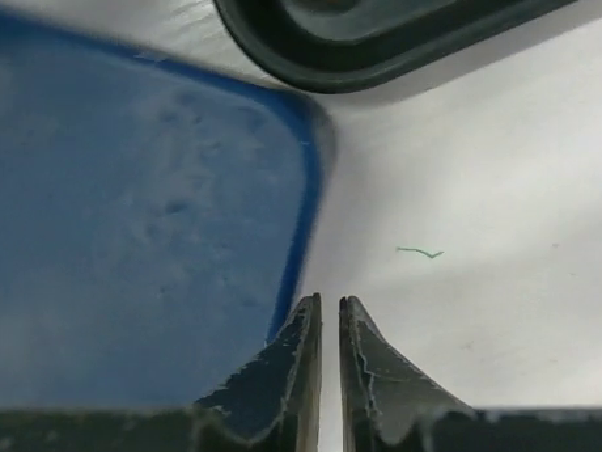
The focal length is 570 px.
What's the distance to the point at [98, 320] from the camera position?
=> 22 cm
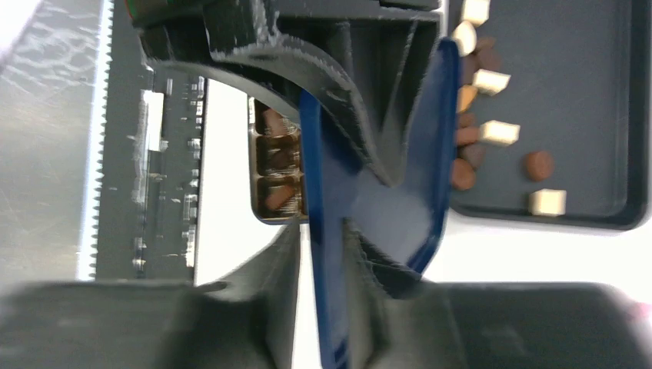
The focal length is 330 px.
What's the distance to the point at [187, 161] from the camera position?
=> 39 cm
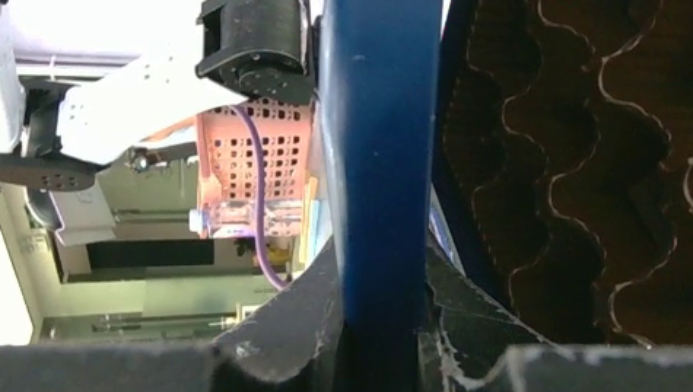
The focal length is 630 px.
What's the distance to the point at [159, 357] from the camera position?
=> 4 cm
